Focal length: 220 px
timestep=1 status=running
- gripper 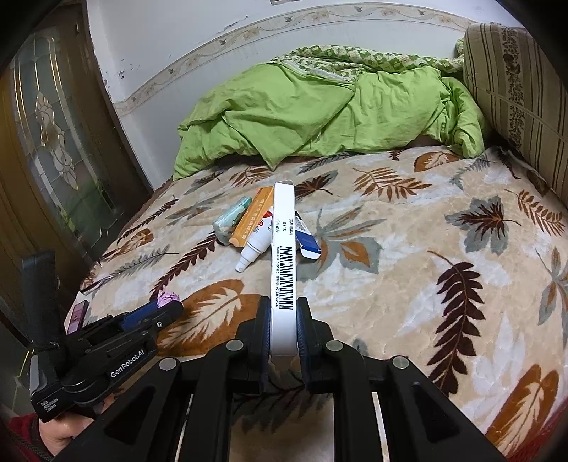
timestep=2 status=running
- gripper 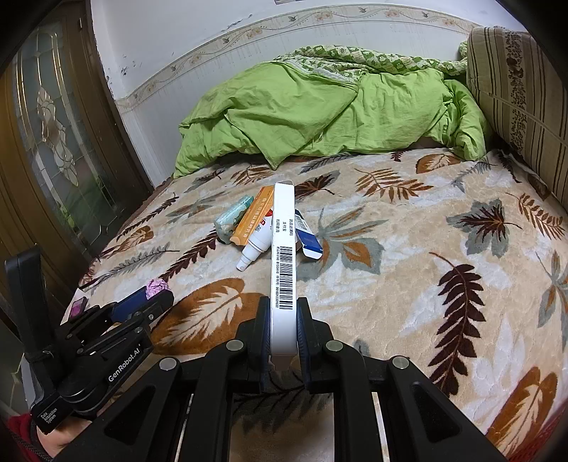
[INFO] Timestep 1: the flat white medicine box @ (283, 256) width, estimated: 0.5 inches
